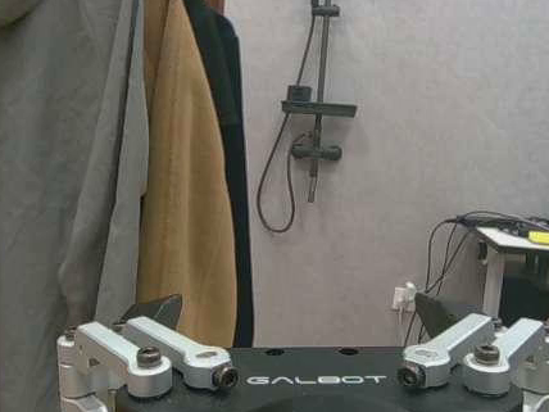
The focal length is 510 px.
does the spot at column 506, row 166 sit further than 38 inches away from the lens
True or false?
True.
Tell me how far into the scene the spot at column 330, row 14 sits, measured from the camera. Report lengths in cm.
184.6 centimetres or so.
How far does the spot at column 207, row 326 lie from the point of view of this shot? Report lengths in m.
0.650 metres or so.
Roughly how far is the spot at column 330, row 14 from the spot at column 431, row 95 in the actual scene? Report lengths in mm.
489 millimetres
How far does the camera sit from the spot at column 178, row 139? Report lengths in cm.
Maybe 60.3 centimetres.
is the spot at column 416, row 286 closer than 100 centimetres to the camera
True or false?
False.
